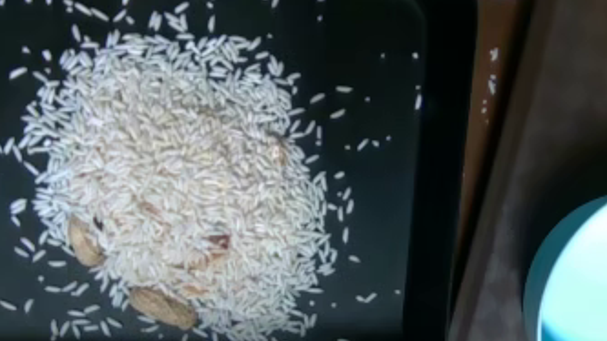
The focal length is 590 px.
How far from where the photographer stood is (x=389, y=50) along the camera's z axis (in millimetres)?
258

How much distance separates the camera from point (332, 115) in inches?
10.17

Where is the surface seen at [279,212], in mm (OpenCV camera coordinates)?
(-9, 18, 259)

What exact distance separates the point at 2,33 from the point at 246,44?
3.58 inches

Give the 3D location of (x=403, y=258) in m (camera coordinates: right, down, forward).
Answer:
(0.046, 0.040, 0.263)

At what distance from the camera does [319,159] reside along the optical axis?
10.20 inches

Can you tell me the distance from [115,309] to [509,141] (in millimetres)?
184

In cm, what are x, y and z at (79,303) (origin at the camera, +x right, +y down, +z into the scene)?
(-9.0, 5.5, 26.1)

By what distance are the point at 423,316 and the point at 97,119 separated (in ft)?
0.512

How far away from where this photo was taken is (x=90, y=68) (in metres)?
0.255

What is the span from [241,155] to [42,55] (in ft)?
0.276

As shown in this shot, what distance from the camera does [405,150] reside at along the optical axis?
26.1cm

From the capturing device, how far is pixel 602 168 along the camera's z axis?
0.262 metres

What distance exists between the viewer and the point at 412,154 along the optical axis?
261 mm

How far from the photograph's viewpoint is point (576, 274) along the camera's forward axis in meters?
0.259

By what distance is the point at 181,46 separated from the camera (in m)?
0.256

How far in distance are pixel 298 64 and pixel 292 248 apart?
7.8 centimetres

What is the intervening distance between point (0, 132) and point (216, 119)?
82mm
